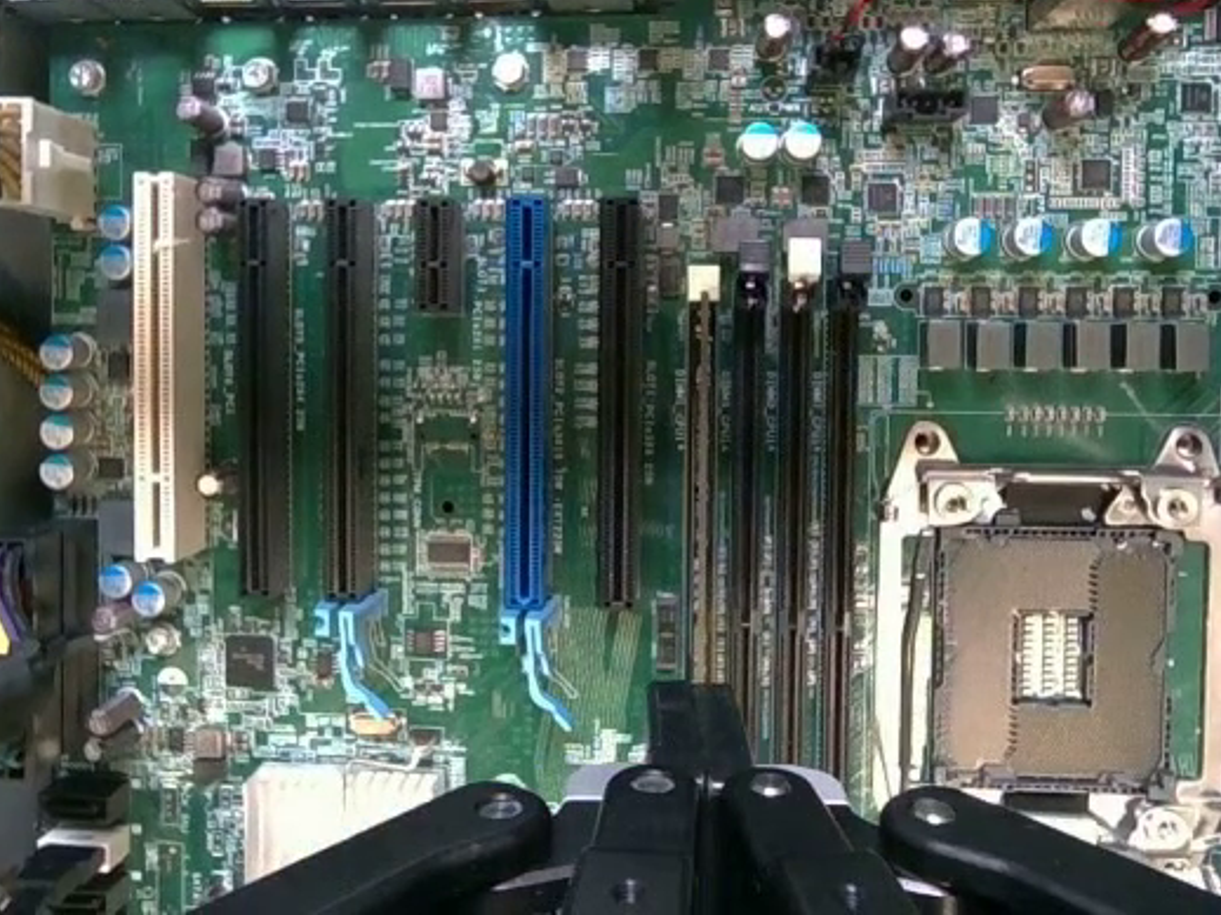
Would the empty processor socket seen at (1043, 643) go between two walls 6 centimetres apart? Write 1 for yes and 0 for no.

1

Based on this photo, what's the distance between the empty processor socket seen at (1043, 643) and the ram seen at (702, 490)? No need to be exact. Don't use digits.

Eight centimetres.

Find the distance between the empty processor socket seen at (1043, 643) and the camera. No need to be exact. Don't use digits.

Twenty centimetres.

